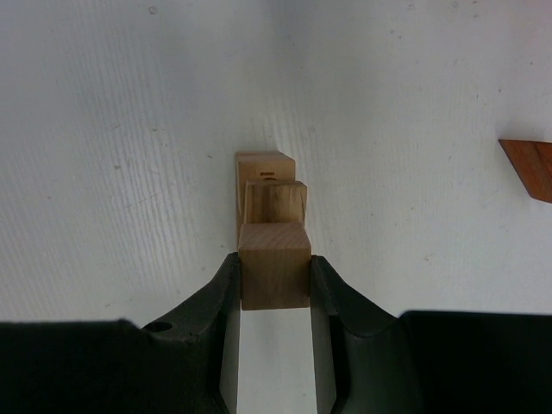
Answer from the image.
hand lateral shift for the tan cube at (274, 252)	0.2 centimeters to the left
